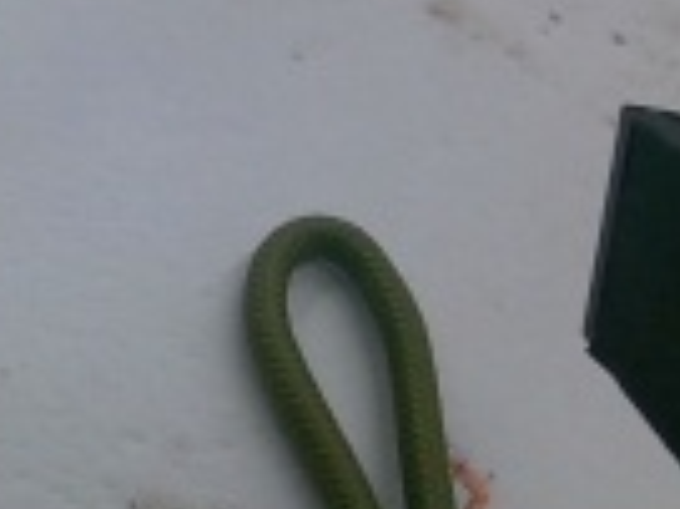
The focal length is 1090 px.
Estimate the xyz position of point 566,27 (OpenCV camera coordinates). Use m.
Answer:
(0.049, -0.051, 0.253)

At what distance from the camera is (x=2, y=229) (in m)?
0.180

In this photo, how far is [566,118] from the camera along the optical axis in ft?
0.767

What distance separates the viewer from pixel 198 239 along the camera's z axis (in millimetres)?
190

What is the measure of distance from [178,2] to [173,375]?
0.299ft

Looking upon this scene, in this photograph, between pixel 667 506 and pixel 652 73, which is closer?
pixel 667 506

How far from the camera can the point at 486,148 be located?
0.222m

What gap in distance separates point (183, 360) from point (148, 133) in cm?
4.9

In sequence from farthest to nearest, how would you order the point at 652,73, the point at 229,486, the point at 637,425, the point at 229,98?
1. the point at 652,73
2. the point at 229,98
3. the point at 637,425
4. the point at 229,486

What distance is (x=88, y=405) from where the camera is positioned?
164mm

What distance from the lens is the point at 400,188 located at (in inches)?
8.26

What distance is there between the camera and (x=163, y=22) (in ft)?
0.728

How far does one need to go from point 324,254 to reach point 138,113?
0.045 meters

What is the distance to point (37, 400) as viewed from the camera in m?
0.163

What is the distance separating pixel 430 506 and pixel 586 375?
0.140ft

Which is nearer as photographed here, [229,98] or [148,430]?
[148,430]

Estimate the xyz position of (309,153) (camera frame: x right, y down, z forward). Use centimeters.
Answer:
(-0.6, -1.9, 20.9)

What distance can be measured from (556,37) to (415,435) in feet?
0.373

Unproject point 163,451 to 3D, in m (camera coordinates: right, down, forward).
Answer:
(-0.027, 0.029, 0.164)

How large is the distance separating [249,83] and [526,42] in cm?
6.5

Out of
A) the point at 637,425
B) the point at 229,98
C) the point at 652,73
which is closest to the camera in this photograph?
the point at 637,425

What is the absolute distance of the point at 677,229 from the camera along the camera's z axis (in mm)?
102
